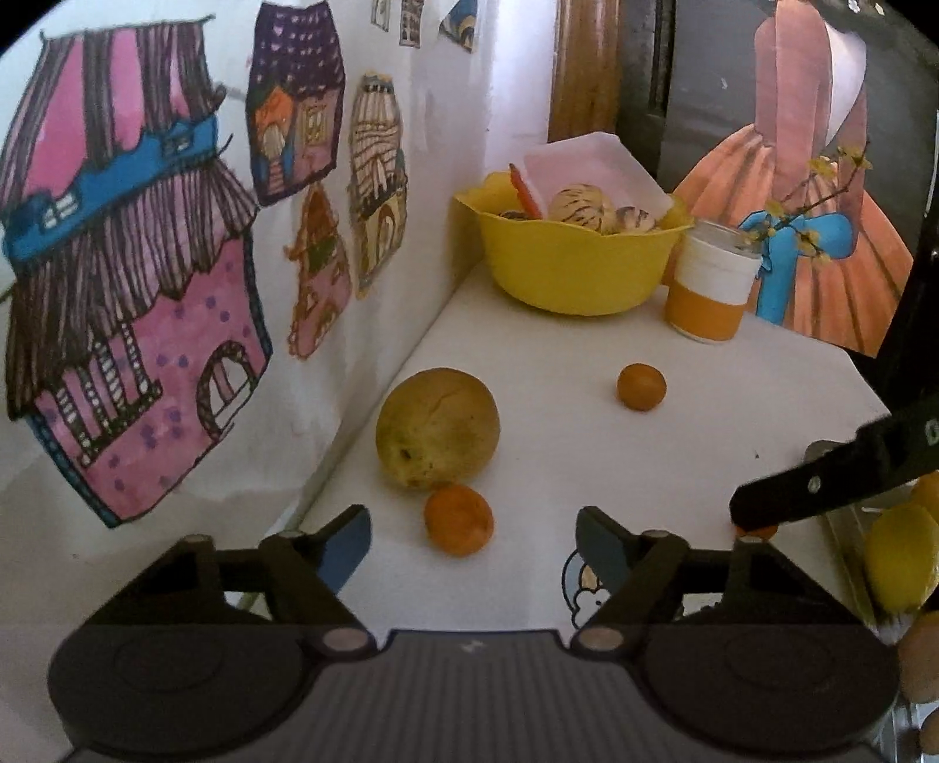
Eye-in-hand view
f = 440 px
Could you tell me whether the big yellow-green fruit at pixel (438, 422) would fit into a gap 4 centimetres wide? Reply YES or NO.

NO

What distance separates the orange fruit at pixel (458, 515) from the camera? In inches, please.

6.6 inches

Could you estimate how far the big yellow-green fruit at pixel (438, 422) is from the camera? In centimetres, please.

18.0 centimetres

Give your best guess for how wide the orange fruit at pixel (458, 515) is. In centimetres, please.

2.7 centimetres

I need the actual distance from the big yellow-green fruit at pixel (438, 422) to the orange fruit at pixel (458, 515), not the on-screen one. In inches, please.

1.5 inches

